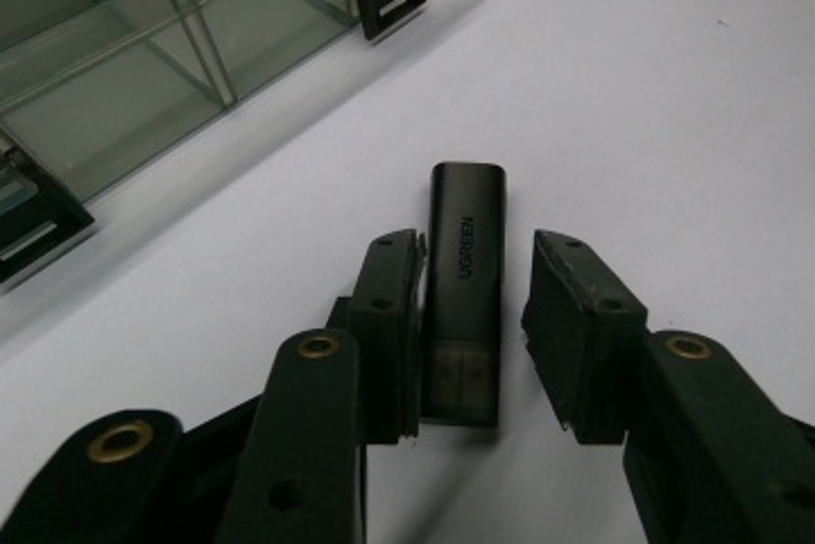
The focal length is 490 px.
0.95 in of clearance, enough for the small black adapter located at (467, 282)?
Yes.
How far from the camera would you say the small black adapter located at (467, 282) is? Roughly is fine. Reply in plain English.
Measured from the camera, the small black adapter located at (467, 282) is 10 cm away.
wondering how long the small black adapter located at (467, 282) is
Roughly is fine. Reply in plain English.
The maximum extent of the small black adapter located at (467, 282) is roughly 6 cm.
